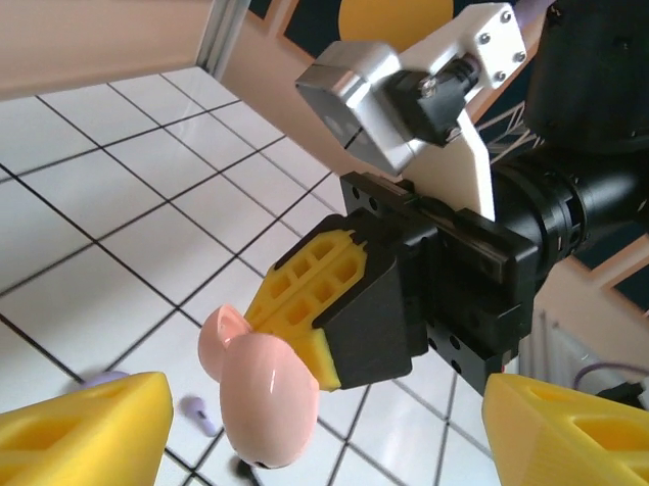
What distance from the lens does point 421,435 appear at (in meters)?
0.42

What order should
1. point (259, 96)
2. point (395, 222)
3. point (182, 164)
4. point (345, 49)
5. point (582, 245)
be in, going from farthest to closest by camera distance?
point (259, 96) > point (182, 164) > point (582, 245) > point (395, 222) > point (345, 49)

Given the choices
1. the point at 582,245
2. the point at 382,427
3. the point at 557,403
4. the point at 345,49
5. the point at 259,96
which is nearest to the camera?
the point at 557,403

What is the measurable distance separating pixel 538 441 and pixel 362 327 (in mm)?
84

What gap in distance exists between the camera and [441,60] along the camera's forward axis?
0.399 feet

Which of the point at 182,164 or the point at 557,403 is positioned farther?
the point at 182,164

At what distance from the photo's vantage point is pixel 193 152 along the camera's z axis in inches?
21.11

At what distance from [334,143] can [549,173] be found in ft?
1.92

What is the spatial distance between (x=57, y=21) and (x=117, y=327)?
1.227 ft

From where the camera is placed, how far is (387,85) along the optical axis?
12.5 centimetres

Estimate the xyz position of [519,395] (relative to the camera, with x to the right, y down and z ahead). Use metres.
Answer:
(0.037, 0.029, 0.076)

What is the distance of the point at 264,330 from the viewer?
15.8cm

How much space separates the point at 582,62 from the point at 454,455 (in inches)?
15.74

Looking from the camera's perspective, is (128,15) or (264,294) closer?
(264,294)

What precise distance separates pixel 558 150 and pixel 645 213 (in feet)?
0.19

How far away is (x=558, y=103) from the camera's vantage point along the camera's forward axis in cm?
16.8

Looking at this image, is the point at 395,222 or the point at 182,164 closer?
the point at 395,222

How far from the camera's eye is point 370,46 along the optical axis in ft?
0.42

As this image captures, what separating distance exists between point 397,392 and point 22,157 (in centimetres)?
45.6

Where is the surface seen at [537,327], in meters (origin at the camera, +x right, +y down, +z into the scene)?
(0.363, 0.144, 0.688)

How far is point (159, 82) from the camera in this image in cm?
60.4

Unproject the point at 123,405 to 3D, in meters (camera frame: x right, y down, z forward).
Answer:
(-0.036, 0.029, 0.072)

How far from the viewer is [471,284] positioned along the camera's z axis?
0.501 ft
